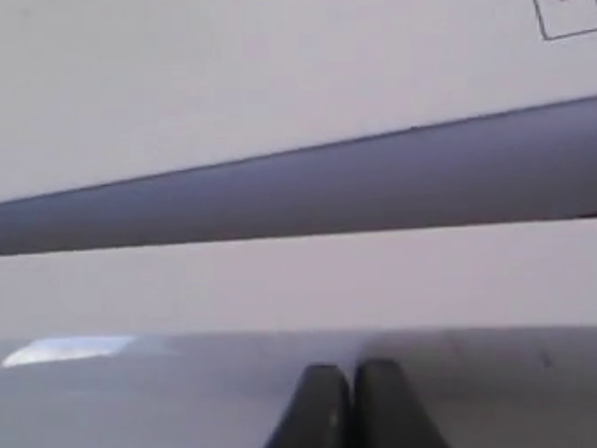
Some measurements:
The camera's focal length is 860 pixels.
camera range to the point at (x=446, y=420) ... 0.126 m.
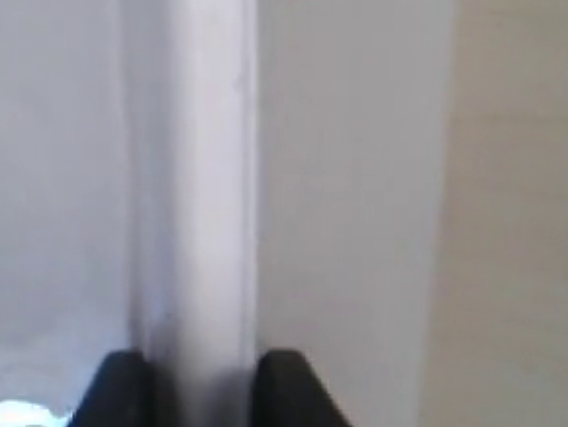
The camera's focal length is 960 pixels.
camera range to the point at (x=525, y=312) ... 0.165 m.
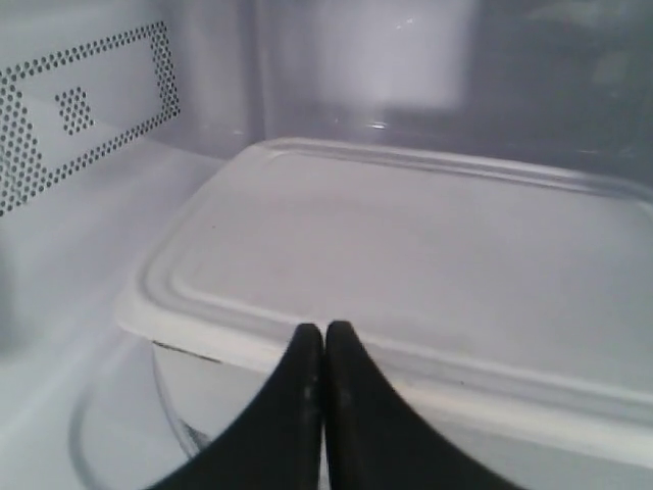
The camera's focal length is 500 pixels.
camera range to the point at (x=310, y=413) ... 0.078 m.
